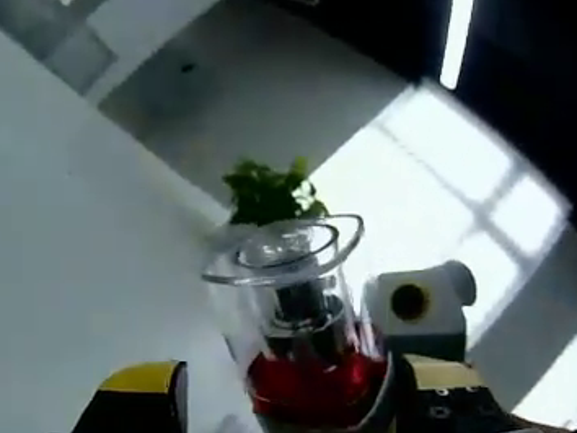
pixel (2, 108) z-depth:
0.382 m
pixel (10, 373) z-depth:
0.158 m
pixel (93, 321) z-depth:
0.289 m
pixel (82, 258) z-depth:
0.353 m
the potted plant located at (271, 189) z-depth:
1.025 m
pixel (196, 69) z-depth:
2.887 m
